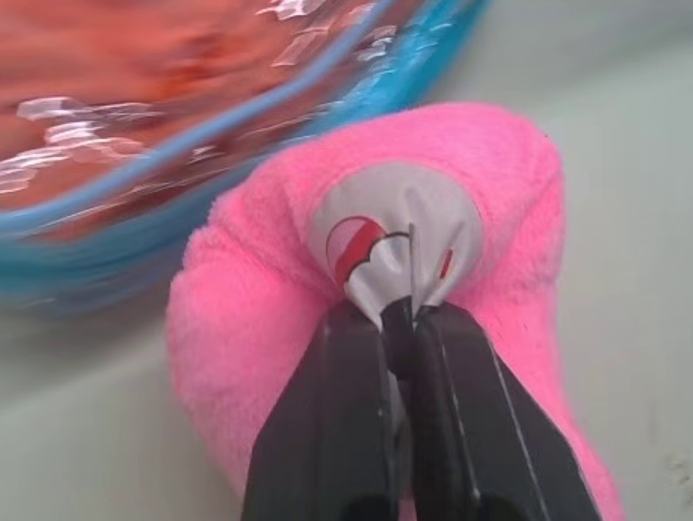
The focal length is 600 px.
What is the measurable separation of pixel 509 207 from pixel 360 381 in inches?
2.02

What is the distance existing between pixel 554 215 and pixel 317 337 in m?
0.061

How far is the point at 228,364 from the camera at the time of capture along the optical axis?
3.98 inches

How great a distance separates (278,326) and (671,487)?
13.4 cm

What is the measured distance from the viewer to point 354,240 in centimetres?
8.6

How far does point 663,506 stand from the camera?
164 millimetres

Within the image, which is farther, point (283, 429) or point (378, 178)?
point (378, 178)

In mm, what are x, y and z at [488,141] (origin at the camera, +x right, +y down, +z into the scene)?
(26, -22, 110)

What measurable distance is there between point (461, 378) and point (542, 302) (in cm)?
4.9

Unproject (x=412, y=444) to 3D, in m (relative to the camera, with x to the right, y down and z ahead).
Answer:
(0.008, 0.023, 0.074)

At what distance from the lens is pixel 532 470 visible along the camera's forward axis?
60mm

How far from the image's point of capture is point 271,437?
6.5 centimetres

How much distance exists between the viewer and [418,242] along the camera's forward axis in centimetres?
8.3

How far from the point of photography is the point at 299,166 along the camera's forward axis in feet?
0.356

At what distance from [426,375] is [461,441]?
11mm

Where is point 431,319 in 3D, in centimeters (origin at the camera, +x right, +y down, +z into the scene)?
(1.1, 0.8, 7.7)

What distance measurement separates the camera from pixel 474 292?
9.9 cm

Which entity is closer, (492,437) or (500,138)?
(492,437)

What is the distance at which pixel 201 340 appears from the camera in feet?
0.345

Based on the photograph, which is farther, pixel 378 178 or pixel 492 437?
pixel 378 178

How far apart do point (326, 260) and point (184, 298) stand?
3.7cm
